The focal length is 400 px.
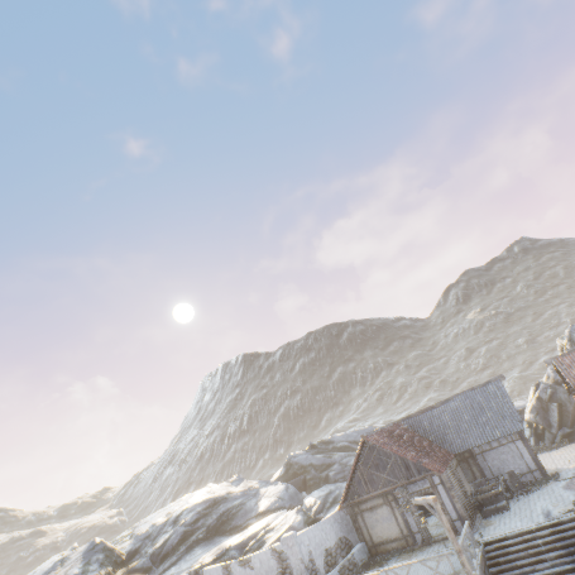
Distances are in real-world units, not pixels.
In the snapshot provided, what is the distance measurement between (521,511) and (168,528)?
25.3 meters

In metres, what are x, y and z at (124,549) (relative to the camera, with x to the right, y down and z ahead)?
(-12.93, 20.82, 31.18)

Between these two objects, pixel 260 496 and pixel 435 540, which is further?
pixel 260 496

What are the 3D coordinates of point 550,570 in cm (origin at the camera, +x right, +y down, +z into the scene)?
(1010, 1095, 1539)

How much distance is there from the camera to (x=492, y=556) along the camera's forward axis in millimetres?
17008

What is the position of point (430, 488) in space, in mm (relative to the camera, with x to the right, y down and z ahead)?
(7421, 10556, 20880)

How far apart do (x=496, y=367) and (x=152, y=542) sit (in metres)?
70.3

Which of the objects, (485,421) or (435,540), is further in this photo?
(485,421)

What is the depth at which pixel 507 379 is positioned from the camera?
229ft

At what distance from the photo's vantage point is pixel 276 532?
2475cm

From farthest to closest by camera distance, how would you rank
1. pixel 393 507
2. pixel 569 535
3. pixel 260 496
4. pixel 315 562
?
pixel 260 496, pixel 393 507, pixel 315 562, pixel 569 535

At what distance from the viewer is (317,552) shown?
19599 millimetres

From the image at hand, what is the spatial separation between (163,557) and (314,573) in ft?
49.6

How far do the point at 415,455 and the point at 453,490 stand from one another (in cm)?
236

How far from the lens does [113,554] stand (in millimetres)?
28267

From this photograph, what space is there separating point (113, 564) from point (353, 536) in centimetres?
1767

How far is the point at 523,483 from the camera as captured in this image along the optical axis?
23448 millimetres

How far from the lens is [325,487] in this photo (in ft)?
115

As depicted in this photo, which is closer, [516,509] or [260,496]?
[516,509]

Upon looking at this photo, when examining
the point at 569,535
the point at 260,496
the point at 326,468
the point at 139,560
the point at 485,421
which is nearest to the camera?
the point at 569,535

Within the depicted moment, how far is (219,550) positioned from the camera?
25870mm

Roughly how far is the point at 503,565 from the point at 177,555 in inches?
849

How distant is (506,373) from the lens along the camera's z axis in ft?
242
